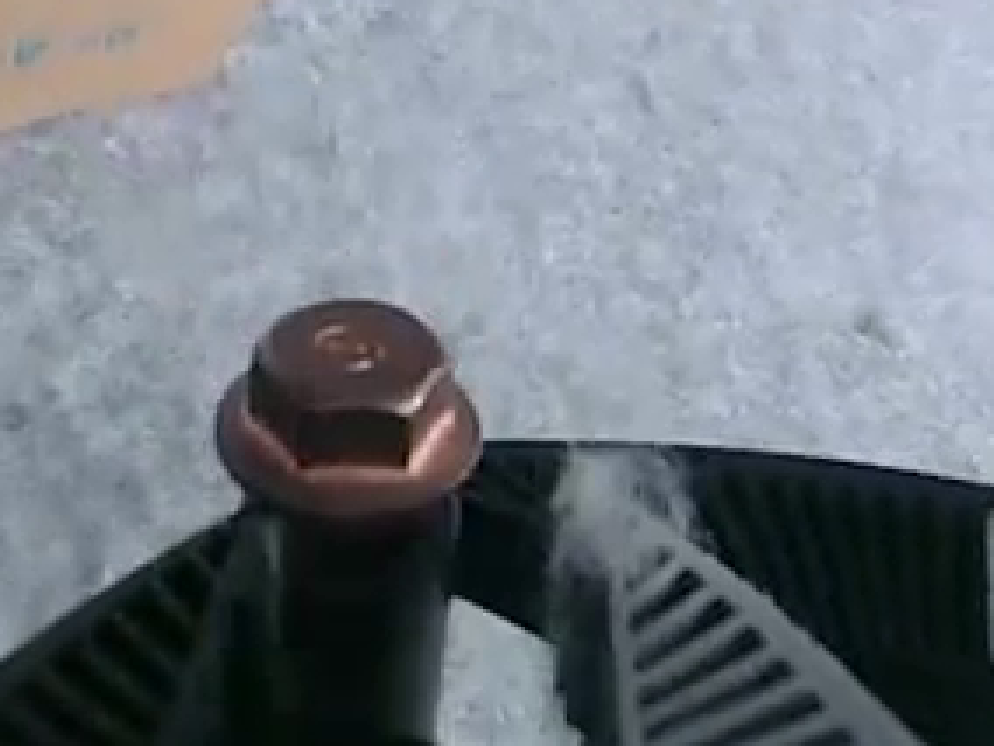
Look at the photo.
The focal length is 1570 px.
<question>For a two-finger grasp, how wide is the copper flanged bolt @ (x=351, y=425) in cm? Roughly is fine.</question>
<answer>2cm</answer>
<question>How far away from the viewer does the copper flanged bolt @ (x=351, y=425) sit in cm? Roughly is fine.</question>
<answer>12cm</answer>
